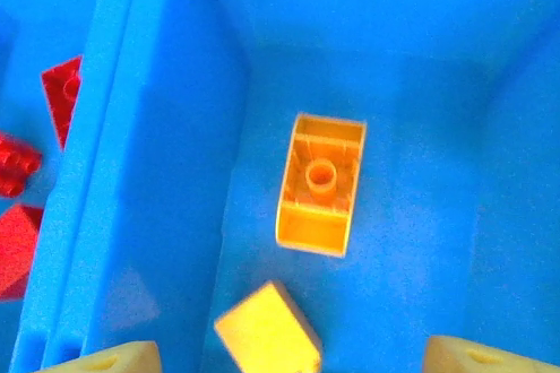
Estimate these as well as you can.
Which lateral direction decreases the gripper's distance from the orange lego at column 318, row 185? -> right
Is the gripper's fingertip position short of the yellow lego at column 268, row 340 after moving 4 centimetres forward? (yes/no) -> Yes.
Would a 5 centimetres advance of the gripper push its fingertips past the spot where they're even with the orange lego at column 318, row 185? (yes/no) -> No.
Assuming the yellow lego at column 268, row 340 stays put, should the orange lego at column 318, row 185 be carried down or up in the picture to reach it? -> down
